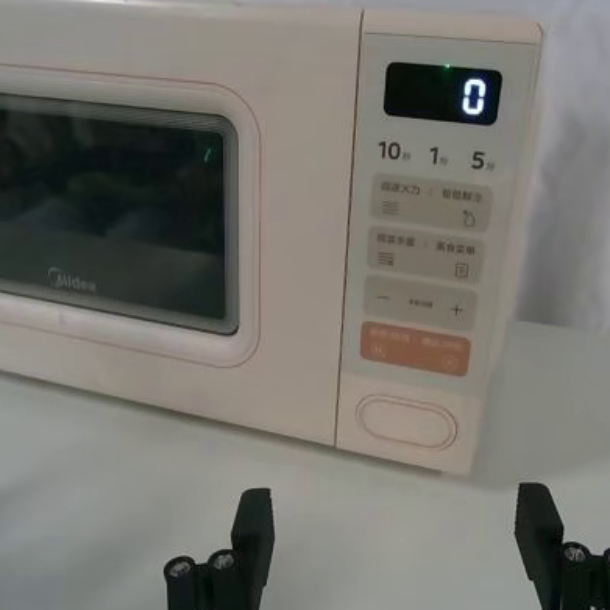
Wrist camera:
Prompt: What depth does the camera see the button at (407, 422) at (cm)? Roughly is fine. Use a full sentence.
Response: Seen from the camera, the button at (407, 422) lies at a depth of 34 cm.

